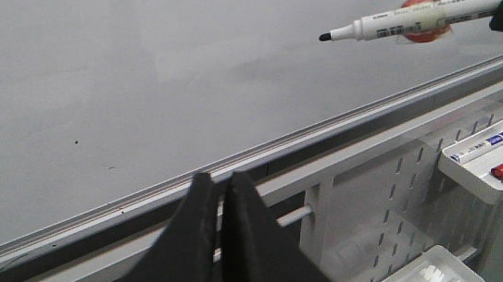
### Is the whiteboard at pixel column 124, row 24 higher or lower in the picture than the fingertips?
In the picture, the whiteboard at pixel column 124, row 24 appears higher than the fingertips.

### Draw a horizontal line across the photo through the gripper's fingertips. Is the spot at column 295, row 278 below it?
Yes.

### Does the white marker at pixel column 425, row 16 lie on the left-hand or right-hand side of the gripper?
Right!

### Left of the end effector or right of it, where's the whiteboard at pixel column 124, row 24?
Confirmed: left.

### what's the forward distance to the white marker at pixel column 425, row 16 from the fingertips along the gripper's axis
15.6 centimeters in the pointing direction.

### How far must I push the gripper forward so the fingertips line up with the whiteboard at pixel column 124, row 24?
Estimated 17.6 centimeters.

